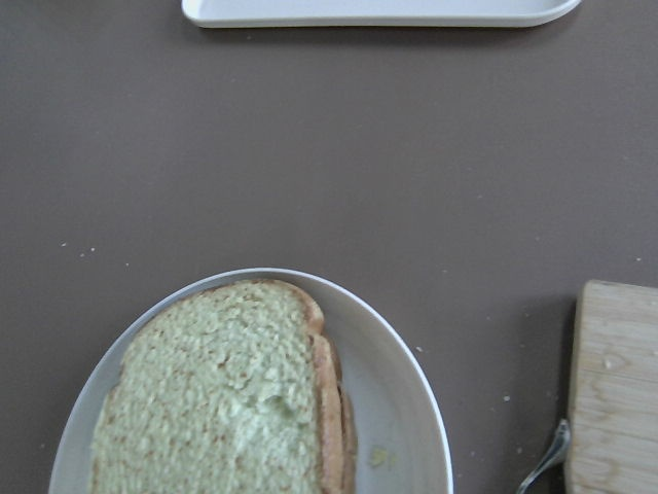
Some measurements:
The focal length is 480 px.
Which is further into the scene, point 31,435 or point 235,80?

point 235,80

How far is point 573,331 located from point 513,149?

4.1 inches

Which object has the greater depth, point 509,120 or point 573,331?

point 509,120

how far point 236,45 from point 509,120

8.6 inches

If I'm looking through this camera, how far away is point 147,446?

8.2 inches

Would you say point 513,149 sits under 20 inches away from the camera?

yes

